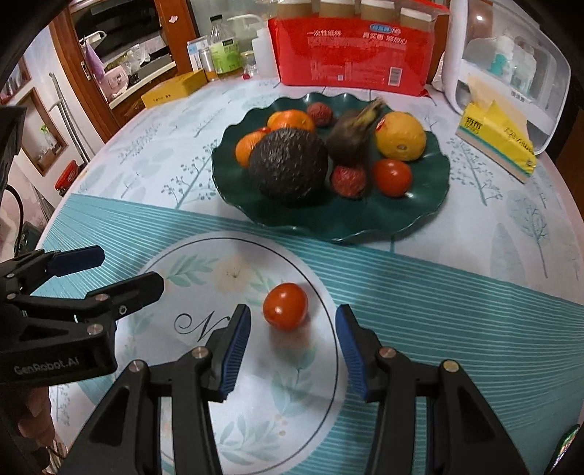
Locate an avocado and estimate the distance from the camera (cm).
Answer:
(288, 166), 14.6 cm

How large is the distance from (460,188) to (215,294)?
0.262 m

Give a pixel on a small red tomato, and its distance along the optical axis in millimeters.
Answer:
(285,306), 126 millimeters

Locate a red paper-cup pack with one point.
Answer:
[350,55]

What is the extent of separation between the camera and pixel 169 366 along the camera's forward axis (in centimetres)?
7.1

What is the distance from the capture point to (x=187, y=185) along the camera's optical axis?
8.88 inches

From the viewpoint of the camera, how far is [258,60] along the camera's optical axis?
0.363m

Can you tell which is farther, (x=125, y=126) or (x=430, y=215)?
(x=125, y=126)

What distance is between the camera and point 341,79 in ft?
1.016

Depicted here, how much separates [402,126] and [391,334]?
181 millimetres

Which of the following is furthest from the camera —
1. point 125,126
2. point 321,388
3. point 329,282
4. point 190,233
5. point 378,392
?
point 125,126

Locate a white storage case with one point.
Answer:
(511, 66)

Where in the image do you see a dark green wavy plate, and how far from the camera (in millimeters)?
(420, 205), 156 millimeters

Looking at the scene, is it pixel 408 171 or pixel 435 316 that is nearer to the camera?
pixel 435 316

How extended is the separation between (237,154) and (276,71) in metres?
0.370

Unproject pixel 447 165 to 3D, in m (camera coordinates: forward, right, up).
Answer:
(0.167, 0.149, 0.083)

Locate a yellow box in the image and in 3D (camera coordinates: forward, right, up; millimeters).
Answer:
[175, 90], at (398, -299, 410)

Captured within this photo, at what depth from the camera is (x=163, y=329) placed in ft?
0.487

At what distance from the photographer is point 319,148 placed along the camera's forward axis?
0.491 feet

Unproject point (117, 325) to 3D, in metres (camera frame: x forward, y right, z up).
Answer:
(0.152, -0.164, -0.069)

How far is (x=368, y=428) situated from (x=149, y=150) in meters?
0.449

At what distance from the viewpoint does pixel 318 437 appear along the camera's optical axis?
0.104 metres

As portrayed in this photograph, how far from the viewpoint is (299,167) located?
147 mm
